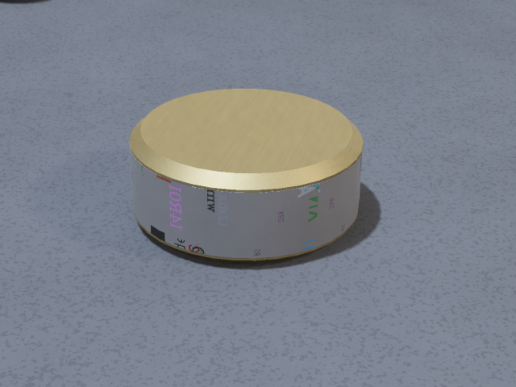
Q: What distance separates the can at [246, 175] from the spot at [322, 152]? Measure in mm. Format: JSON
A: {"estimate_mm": 31}
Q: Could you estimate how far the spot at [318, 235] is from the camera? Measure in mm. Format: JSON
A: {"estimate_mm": 330}
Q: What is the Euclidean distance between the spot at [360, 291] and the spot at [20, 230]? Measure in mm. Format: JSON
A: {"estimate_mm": 126}
